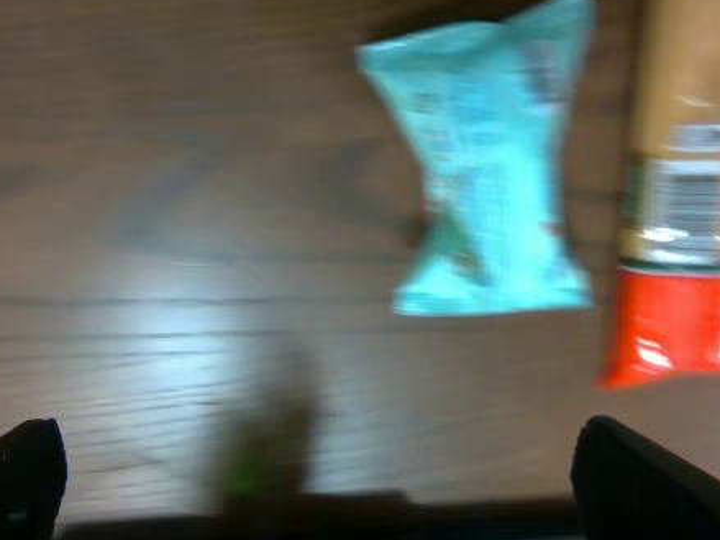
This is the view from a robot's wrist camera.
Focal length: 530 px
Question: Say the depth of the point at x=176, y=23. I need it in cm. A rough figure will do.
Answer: about 22 cm

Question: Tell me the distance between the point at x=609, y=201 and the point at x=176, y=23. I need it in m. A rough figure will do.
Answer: about 0.21 m

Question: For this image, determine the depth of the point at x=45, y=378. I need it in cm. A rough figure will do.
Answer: about 26 cm

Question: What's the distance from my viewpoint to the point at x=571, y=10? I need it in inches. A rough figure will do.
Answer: about 8 in

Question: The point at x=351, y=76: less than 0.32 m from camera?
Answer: yes

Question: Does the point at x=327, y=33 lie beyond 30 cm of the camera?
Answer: no

